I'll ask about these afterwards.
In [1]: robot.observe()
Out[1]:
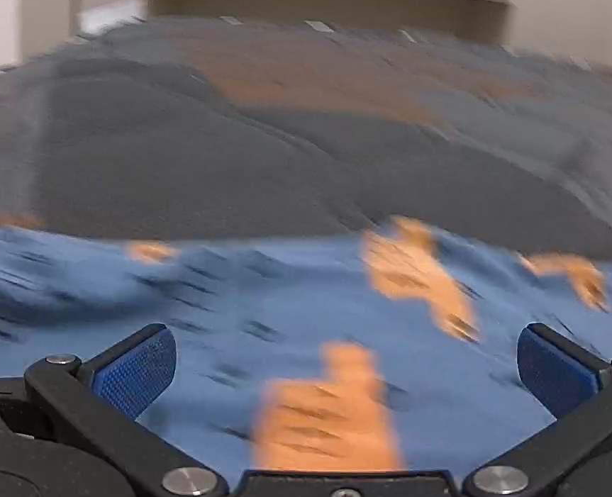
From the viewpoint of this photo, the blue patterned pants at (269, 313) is 223 mm away.
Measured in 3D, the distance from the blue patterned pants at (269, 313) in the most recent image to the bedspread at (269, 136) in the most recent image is 275 mm.
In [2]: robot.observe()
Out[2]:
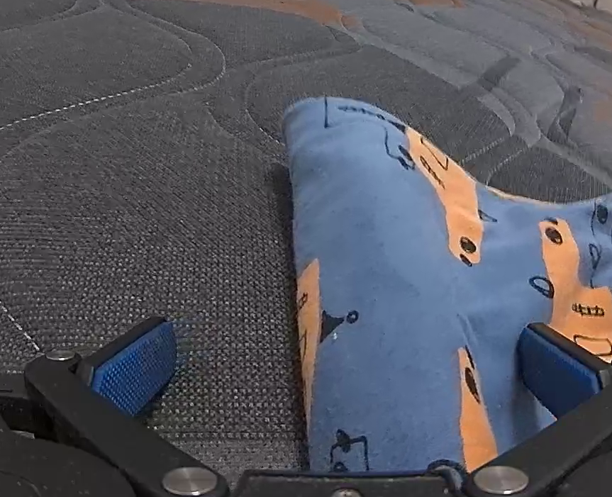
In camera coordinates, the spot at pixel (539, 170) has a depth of 309 mm.
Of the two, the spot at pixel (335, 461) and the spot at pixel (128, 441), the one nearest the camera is the spot at pixel (128, 441).
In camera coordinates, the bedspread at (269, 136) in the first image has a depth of 466 mm.
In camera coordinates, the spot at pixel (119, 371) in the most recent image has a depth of 109 mm.
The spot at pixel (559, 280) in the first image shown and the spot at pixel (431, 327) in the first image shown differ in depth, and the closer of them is the spot at pixel (431, 327) in the first image shown.
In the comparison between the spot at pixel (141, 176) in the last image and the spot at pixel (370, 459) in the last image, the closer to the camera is the spot at pixel (370, 459) in the last image.
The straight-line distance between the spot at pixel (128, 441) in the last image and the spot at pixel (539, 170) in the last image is 303 mm.
